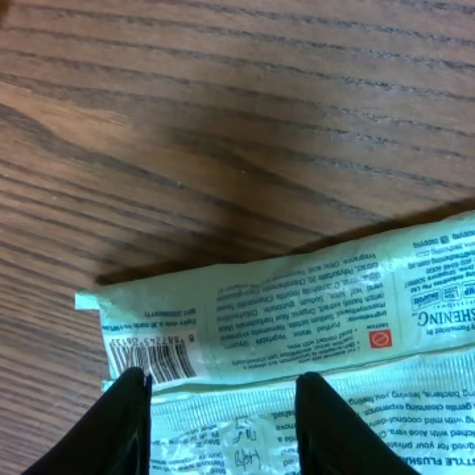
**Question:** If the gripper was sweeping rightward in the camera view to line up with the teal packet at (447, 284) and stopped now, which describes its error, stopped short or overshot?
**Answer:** stopped short

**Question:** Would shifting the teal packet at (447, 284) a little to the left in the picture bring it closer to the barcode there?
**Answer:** yes

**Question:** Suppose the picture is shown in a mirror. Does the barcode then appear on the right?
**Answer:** yes

